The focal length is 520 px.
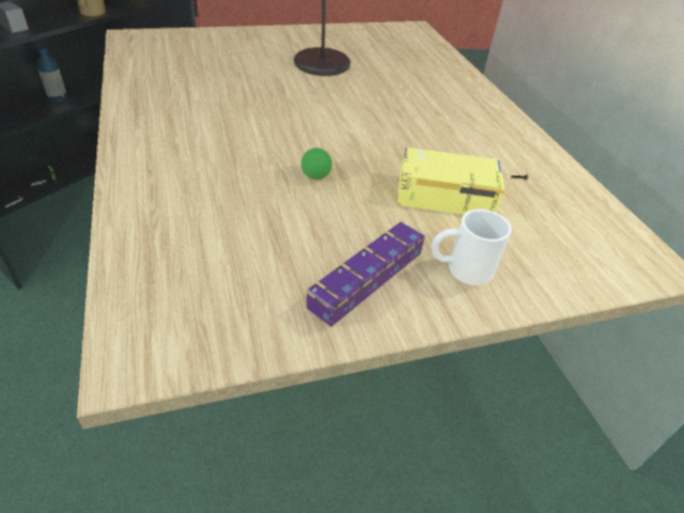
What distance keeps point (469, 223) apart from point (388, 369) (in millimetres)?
889

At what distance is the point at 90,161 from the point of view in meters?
2.21

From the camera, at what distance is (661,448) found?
4.745ft

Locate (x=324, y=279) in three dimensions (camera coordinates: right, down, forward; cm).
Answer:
(-2.4, 3.1, 70.3)

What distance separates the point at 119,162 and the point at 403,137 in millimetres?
551

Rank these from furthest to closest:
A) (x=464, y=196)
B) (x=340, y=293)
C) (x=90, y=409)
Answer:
1. (x=464, y=196)
2. (x=340, y=293)
3. (x=90, y=409)

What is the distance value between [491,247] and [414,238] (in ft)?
0.38

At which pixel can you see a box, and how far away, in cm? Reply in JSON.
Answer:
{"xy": [363, 274], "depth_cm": 71.6}

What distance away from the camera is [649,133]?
1187 millimetres

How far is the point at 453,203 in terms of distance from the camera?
883 mm

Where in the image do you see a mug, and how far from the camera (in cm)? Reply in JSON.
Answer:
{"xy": [473, 250], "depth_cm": 73.1}

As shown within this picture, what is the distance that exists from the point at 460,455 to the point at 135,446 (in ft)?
2.79

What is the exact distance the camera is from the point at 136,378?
61.6cm

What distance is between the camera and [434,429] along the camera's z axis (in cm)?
143.8

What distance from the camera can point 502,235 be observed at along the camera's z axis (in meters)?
0.76

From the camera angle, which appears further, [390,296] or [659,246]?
[659,246]

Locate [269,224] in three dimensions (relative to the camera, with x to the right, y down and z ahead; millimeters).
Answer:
(-117, -51, 838)

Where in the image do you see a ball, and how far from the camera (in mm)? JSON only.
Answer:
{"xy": [316, 164], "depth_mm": 898}

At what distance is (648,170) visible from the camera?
1.20 metres

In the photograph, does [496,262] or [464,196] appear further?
[464,196]
